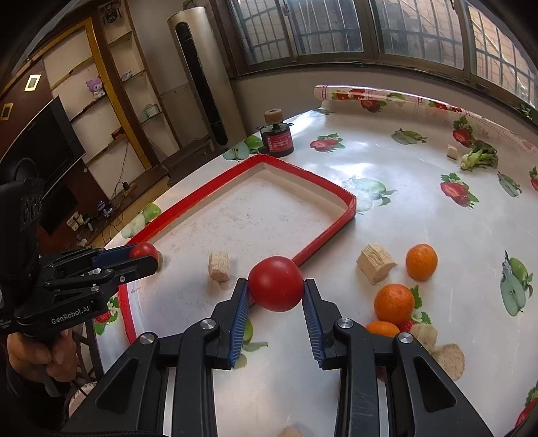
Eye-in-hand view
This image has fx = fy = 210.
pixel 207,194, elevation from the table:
1.7 centimetres
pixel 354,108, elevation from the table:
2.0 centimetres
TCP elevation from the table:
6.9 centimetres
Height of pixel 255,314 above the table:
0.0 centimetres
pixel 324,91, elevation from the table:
7.8 centimetres
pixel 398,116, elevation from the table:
1.6 centimetres
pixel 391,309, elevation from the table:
2.6 centimetres
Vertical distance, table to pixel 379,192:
0.0 centimetres
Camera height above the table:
18.6 centimetres
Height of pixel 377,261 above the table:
2.4 centimetres
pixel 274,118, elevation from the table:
7.8 centimetres
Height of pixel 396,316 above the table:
2.4 centimetres
